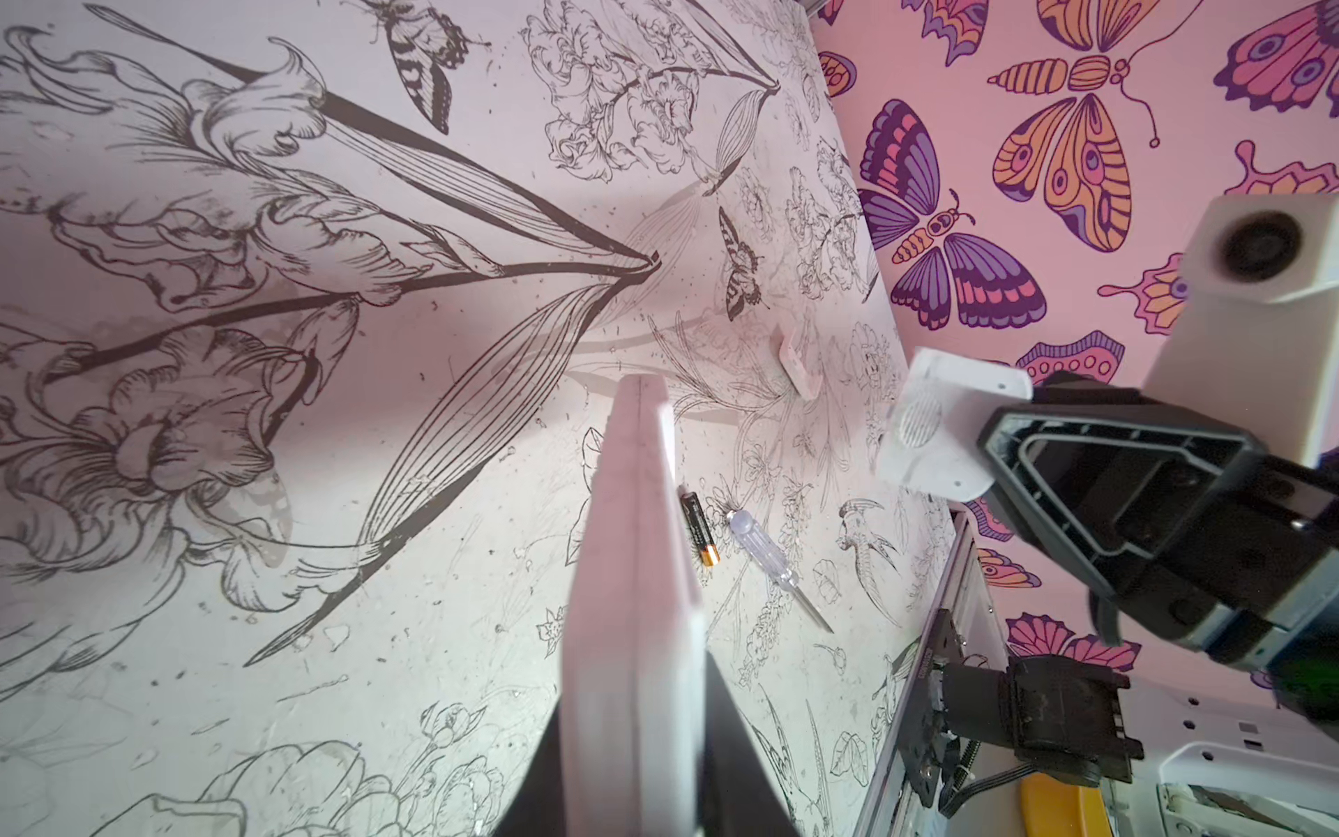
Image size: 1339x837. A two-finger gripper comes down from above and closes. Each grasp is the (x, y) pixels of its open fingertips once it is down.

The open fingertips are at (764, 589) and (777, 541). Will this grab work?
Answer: Yes

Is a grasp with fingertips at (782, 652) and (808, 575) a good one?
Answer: No

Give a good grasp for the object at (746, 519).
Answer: [[750, 598], [781, 526]]

